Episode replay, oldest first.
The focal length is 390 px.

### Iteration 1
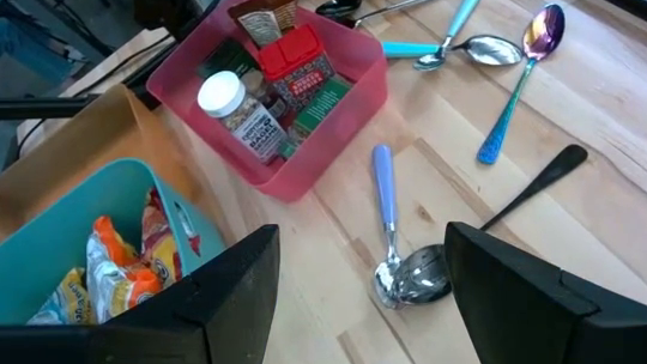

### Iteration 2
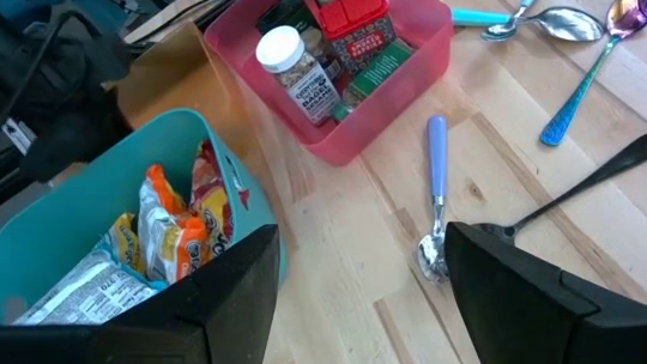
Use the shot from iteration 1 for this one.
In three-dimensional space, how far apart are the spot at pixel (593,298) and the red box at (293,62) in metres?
0.351
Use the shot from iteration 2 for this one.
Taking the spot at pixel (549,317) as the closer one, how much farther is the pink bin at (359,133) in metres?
0.308
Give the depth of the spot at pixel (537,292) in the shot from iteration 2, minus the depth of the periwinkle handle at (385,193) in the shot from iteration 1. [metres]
-0.300
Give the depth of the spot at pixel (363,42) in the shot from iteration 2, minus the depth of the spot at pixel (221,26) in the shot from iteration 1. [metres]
-0.129
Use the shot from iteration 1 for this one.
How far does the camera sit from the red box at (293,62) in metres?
0.380
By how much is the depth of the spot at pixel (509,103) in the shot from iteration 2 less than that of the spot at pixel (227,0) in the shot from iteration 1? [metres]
0.137
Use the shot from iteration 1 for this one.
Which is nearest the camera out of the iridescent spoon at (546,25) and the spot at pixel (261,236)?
spot at pixel (261,236)
